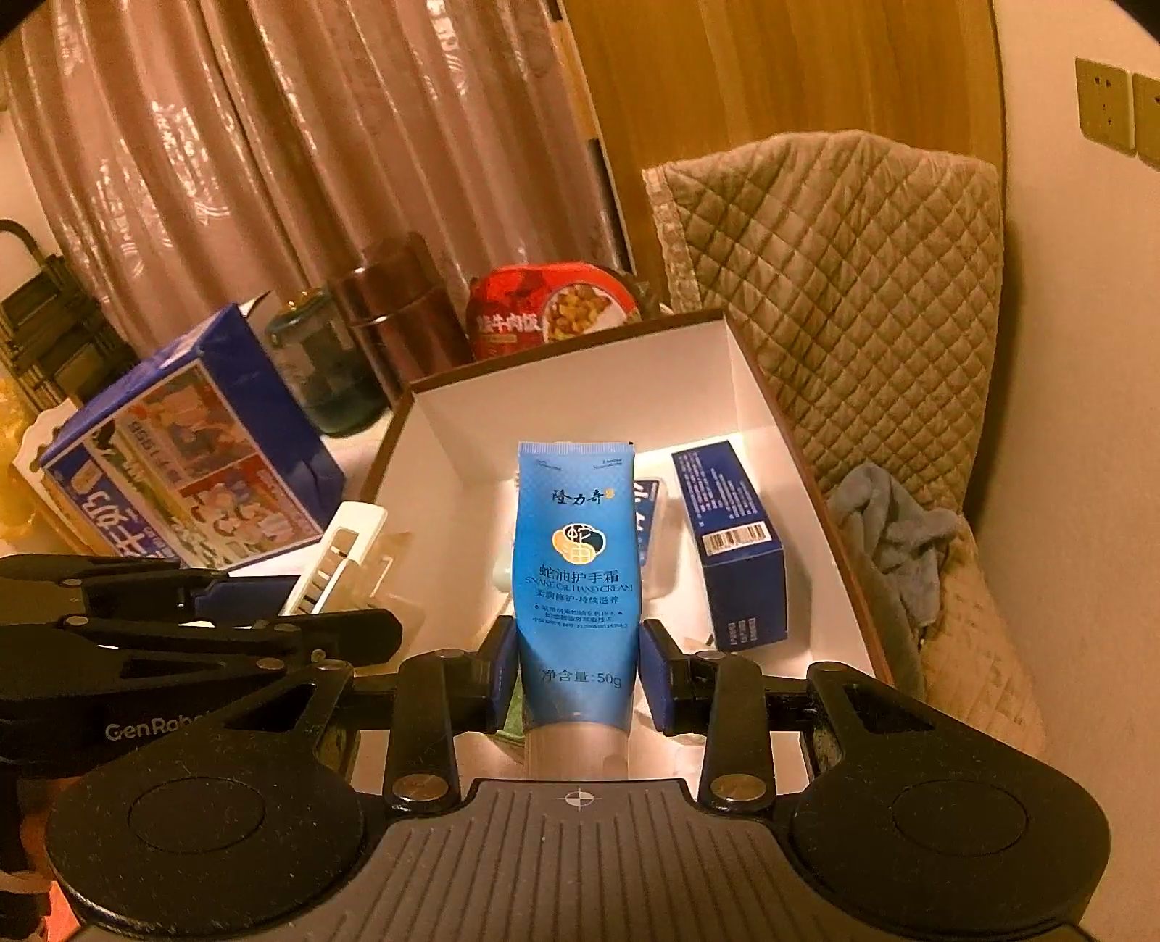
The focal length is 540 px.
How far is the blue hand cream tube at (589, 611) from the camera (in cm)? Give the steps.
Physical size ≈ 3.4 cm
Endpoints: (515, 611), (639, 611)
Apparent size = 639 - 515 = 124 px
Distance from the camera = focal length × physical size / apparent size = 540 × 3.4 / 124 = 14.8 cm
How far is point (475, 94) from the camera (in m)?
1.003
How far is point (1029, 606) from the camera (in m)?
0.578
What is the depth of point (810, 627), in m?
0.270
